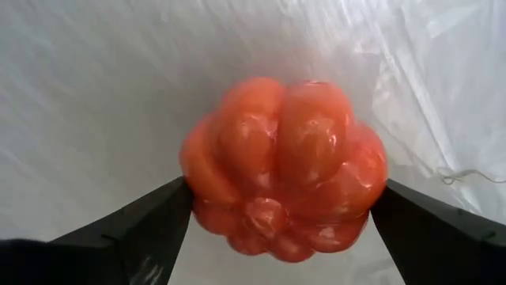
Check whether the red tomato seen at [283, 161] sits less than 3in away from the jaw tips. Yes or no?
yes
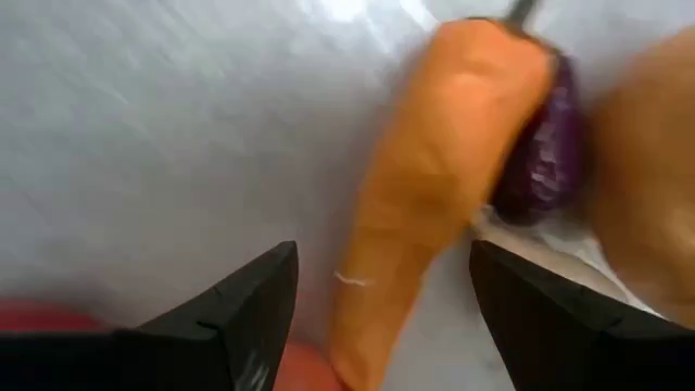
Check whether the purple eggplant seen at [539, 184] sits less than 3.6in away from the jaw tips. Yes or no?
yes
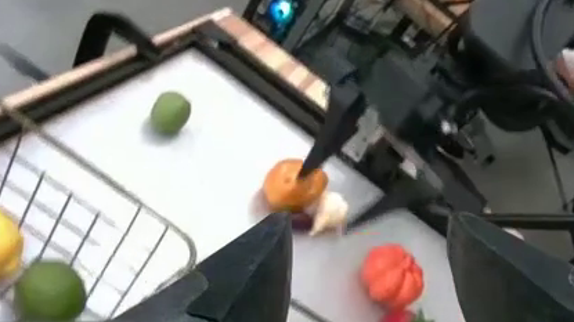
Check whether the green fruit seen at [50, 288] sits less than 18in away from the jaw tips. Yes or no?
yes
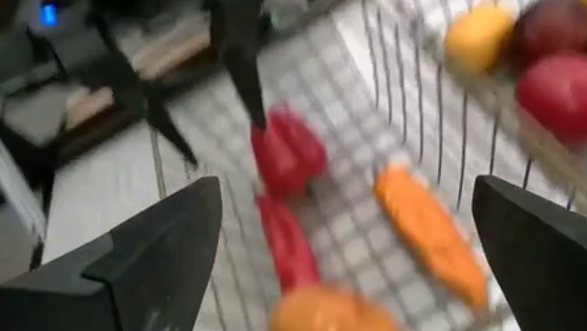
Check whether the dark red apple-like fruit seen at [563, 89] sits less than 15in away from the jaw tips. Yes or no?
yes
